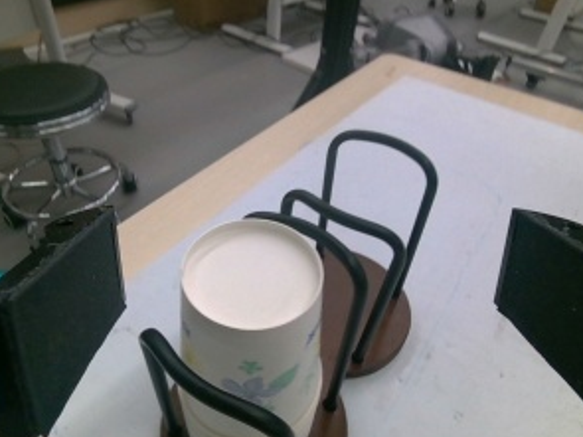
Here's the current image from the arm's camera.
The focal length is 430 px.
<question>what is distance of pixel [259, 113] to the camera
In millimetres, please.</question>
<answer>Close to 1771 millimetres.</answer>
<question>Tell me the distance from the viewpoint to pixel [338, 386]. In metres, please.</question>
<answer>0.237 metres or so.</answer>
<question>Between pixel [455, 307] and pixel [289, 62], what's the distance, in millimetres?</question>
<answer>My estimate is 2014 millimetres.</answer>
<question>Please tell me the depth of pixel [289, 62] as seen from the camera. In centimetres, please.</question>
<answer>About 215.3 centimetres from the camera.</answer>
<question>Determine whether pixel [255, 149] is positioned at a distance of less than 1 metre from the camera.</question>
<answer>Yep</answer>
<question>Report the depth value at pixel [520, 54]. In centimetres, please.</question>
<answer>Roughly 235.2 centimetres.</answer>
